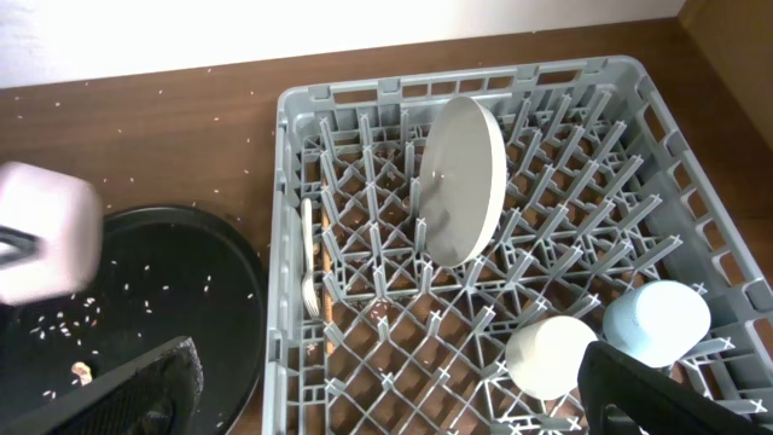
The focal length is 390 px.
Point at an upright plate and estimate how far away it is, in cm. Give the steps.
Pixel: (465, 181)
Opposite edges: (463, 97), (463, 264)
Size in the image = 264 − 97 = 167 px
Real size ≈ 17.4 cm
Distance from the camera = focal length × real size / size in the image = 390 × 17.4 / 167 = 40.6 cm
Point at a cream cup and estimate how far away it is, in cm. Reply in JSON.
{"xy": [550, 354], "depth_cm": 35.7}
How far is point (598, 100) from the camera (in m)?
0.559
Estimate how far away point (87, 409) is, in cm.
6.3
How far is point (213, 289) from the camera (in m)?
0.503
